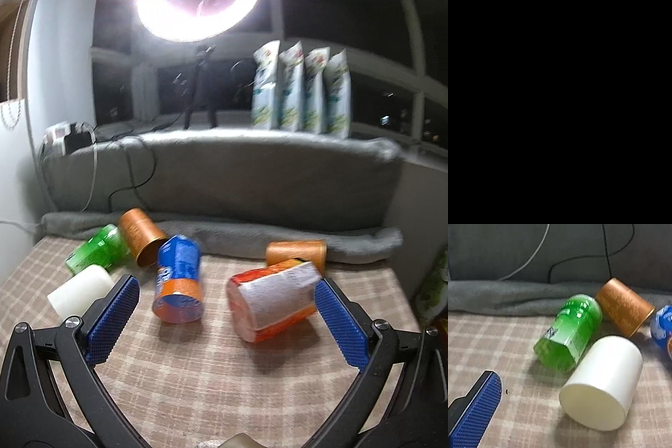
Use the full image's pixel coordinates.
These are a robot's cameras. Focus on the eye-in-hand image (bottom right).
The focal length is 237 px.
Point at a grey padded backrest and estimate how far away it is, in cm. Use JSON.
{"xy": [649, 244], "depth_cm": 41.4}
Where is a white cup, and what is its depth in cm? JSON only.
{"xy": [602, 388], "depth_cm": 21.0}
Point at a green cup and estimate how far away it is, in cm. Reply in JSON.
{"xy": [569, 337], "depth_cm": 30.2}
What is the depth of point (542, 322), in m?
0.41
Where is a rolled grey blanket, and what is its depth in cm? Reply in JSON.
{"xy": [523, 299], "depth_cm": 42.0}
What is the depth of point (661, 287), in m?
0.46
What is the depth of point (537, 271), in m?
0.45
